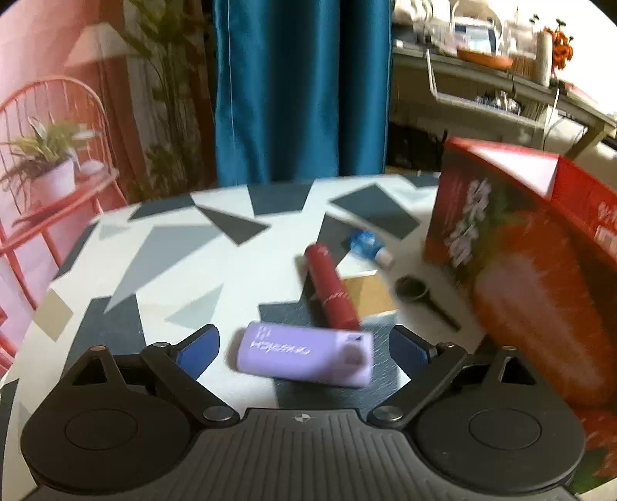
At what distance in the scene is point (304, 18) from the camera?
0.293 m

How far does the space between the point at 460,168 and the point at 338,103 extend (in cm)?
27.7

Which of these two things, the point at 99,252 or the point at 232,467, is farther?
the point at 99,252

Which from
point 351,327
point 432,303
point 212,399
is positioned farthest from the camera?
point 432,303

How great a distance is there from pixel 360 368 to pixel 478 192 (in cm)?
16.6

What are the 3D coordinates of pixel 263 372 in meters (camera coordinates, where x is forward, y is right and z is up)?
(0.182, -0.027, -0.075)

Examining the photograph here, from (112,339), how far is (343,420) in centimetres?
23.1

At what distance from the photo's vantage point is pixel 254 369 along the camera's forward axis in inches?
7.18

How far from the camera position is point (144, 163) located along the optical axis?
81.1 centimetres

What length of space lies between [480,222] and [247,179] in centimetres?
36.9

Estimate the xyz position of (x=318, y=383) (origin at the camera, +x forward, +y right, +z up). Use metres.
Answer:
(0.175, 0.010, -0.080)

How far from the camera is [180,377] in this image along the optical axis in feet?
0.240

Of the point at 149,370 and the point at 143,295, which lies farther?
the point at 143,295

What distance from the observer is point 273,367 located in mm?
178

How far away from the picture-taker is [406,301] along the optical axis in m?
0.243

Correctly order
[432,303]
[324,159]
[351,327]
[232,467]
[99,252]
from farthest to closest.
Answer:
[324,159], [99,252], [432,303], [351,327], [232,467]

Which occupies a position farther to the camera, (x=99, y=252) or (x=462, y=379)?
(x=99, y=252)

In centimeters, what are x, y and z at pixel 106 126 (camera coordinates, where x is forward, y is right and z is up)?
(62.3, -56.8, 38.5)

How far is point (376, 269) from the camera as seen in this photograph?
279 millimetres

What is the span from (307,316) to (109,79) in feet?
2.841

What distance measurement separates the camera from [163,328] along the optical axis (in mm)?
219

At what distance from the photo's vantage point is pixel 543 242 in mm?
138

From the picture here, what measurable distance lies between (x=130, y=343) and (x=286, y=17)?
43.3 centimetres
